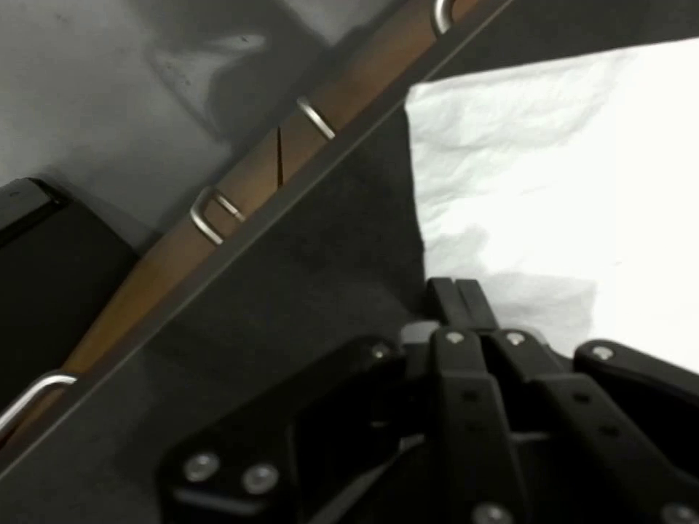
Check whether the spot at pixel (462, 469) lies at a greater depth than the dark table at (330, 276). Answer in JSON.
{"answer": false}
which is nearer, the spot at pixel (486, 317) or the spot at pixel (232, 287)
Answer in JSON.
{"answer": "spot at pixel (486, 317)"}
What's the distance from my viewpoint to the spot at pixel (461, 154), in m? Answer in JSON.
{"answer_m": 0.161}
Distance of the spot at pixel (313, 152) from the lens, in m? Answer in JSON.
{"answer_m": 0.413}
